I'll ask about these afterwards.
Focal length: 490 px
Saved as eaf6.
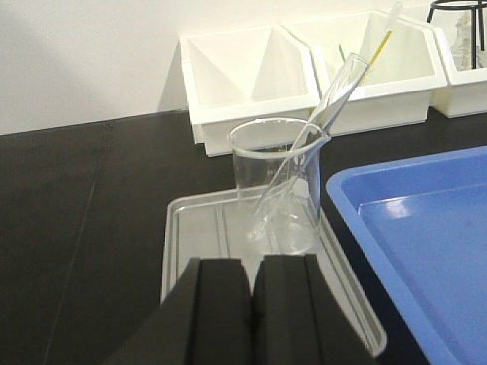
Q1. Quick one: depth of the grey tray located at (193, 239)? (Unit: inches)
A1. 17.7 inches

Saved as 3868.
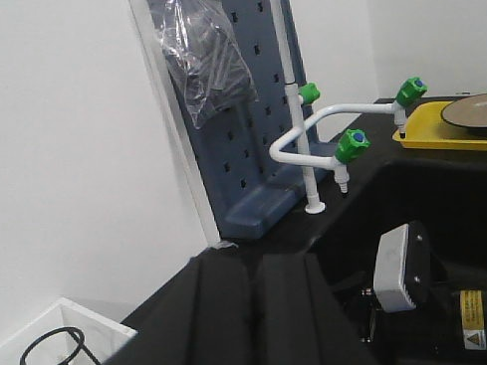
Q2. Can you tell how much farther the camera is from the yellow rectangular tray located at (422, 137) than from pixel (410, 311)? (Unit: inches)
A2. 32.4 inches

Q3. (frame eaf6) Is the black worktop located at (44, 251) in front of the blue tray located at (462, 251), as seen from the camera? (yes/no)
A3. no

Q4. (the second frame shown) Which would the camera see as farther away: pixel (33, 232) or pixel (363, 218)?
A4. pixel (363, 218)

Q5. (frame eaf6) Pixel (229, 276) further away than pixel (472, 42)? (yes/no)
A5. no

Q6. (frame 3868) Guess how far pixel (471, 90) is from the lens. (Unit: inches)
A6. 54.9 inches

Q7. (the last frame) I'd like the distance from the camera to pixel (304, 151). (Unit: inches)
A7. 39.0 inches

